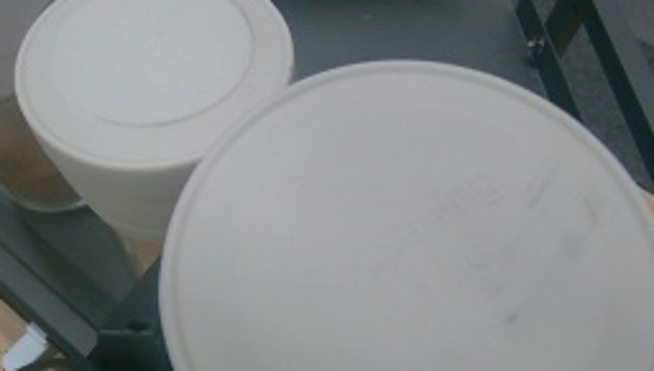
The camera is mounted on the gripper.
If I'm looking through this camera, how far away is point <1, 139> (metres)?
0.183 m.

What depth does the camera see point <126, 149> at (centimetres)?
9.9 cm.

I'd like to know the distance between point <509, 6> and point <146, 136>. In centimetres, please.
26.3 cm.

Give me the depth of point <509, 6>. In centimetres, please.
31.0 cm.

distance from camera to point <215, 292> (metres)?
0.068 m.

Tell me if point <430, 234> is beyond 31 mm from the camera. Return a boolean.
True

